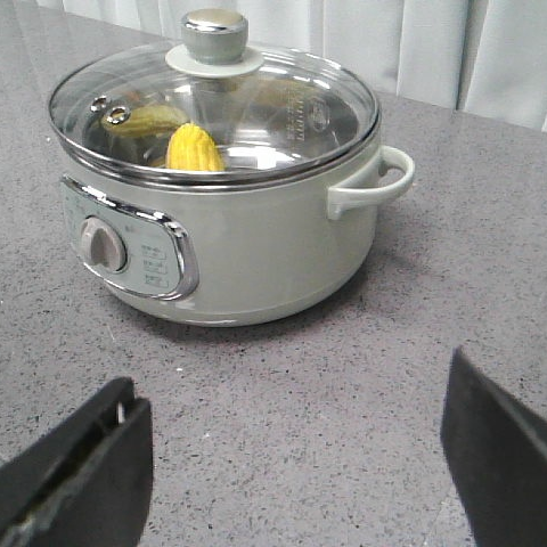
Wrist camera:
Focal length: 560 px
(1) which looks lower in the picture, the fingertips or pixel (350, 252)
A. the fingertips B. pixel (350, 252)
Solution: A. the fingertips
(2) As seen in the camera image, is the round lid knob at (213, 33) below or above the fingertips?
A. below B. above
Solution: B. above
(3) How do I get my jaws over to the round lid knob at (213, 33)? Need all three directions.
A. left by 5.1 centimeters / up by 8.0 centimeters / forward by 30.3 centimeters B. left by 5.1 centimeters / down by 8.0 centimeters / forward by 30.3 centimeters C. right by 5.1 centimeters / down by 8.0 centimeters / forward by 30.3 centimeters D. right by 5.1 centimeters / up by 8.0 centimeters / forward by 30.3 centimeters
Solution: A. left by 5.1 centimeters / up by 8.0 centimeters / forward by 30.3 centimeters
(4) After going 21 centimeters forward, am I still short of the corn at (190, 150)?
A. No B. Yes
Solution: B. Yes
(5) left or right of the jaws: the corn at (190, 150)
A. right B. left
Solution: B. left
